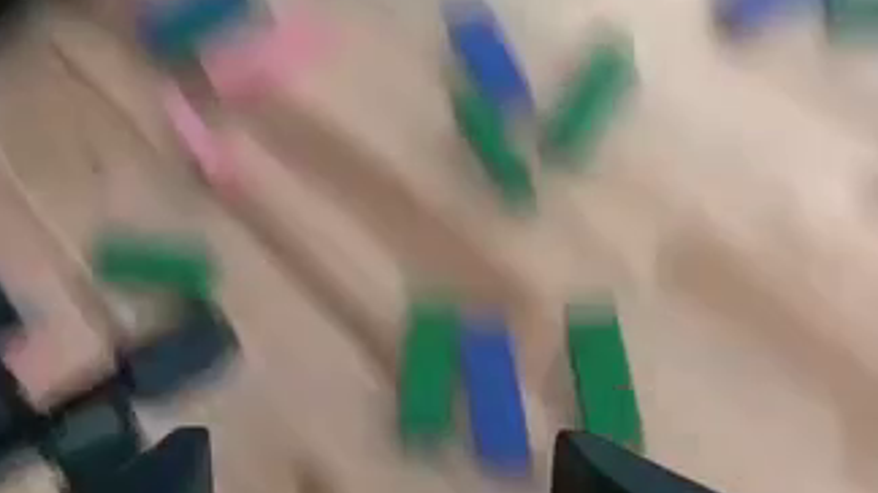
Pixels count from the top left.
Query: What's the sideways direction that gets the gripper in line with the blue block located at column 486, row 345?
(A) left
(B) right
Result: (B)
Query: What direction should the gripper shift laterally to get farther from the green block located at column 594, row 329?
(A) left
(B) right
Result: (A)
